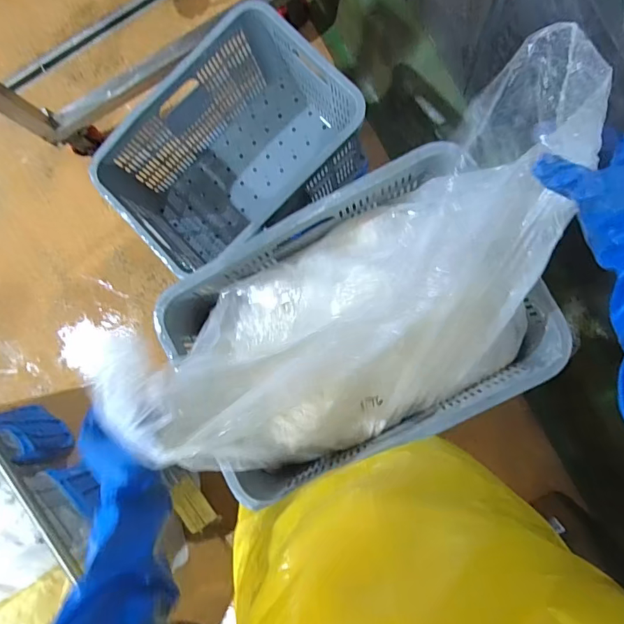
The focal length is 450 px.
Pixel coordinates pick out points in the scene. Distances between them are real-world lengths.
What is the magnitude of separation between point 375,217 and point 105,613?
60.7 centimetres

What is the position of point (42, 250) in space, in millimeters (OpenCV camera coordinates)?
(-979, -222, 1666)

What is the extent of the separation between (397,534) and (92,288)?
1.530 metres

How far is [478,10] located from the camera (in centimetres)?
102.1

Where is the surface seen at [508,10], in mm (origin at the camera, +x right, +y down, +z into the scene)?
(397, -608, 910)

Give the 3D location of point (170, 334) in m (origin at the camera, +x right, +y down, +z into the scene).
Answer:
(-0.218, 0.035, 0.696)

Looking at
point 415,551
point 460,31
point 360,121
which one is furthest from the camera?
point 460,31

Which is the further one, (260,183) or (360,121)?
(260,183)

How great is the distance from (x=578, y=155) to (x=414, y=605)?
437 millimetres

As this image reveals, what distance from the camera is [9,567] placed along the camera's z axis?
859 mm

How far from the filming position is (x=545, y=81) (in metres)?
0.420

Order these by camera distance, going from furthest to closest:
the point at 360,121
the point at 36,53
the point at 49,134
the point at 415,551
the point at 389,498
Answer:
the point at 36,53 → the point at 49,134 → the point at 360,121 → the point at 389,498 → the point at 415,551

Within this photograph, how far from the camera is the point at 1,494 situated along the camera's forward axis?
882mm

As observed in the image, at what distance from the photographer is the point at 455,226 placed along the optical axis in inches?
21.10

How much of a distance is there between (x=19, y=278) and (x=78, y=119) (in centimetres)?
65.2

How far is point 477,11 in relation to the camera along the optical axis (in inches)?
40.67

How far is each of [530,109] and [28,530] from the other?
1.100 metres

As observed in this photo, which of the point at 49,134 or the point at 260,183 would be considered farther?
the point at 49,134

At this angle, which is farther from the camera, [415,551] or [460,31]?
[460,31]

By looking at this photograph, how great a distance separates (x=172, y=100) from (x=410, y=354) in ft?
2.733

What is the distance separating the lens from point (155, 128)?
1084mm

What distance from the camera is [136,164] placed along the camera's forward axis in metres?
1.124

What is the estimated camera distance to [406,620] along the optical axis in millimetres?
208
